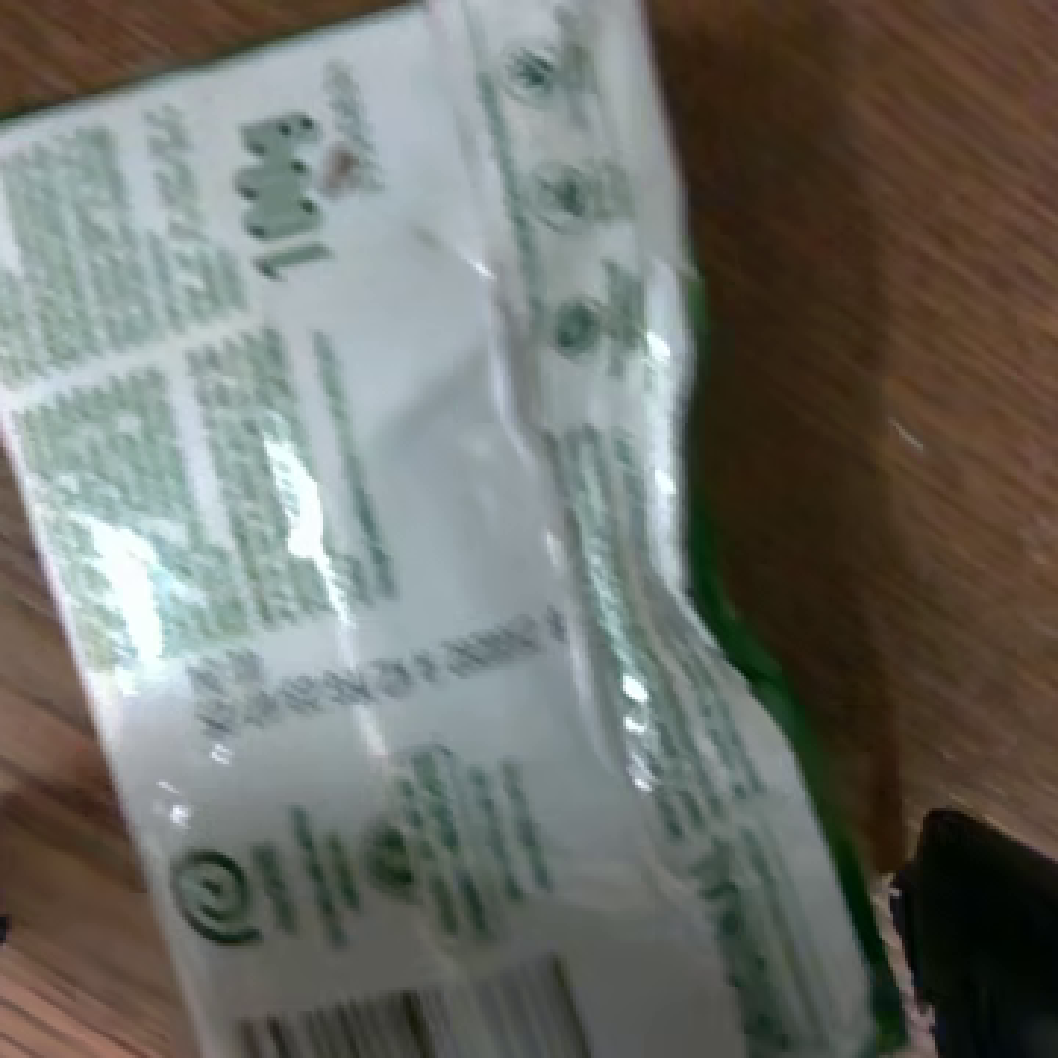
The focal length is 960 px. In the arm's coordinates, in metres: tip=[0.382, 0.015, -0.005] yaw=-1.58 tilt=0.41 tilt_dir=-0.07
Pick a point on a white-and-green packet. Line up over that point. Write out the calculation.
White-and-green packet: at (392, 589)
Where the gripper would land: (447, 869)
Error right in the image ≈ -0.004 m
Error up in the image ≈ 0.032 m
Image right, in the arm's axes = (cos(yaw), sin(yaw)) = (cos(-1.58), sin(-1.58)) = (-0.009, -1.000)
Image up, in the arm's axes = (-sin(yaw), cos(yaw)) = (1.000, -0.009)
Move = error right × image right + error up × image up = -0.004 × (-0.009, -1.000) + 0.032 × (1.000, -0.009) = (0.032, 0.004) m
Target = tip + move = (0.382, 0.015) + (0.032, 0.004) = (0.414, 0.019) m
Length of the move = √(0.032² + 0.004²) = 0.032 m
Already lined up (within 0.02 m)? 0.032 ≥ 0.02, so no
